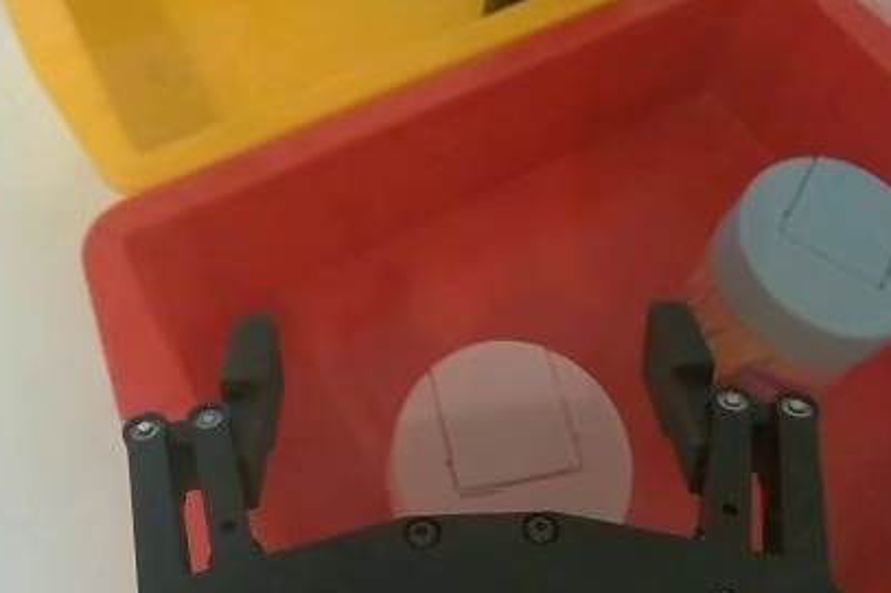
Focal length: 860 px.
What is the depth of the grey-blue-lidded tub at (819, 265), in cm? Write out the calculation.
Real size ≈ 5.0 cm
Edges: (750, 182), (861, 360)
Size in the image = √((861 - 750)² + (360 - 182)²) = 210 px
Depth = focal length · real size / size in the image = 860 · 5.0 / 210 = 20.5 cm
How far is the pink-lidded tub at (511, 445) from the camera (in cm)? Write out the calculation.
Real size ≈ 4.7 cm
Edges: (398, 425), (625, 433)
Size in the image = √((625 - 398)² + (433 - 425)²) = 227 px
Depth = focal length · real size / size in the image = 860 · 4.7 / 227 = 17.8 cm
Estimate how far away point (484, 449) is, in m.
0.175
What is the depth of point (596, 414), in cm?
18.0
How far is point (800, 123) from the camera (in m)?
0.296
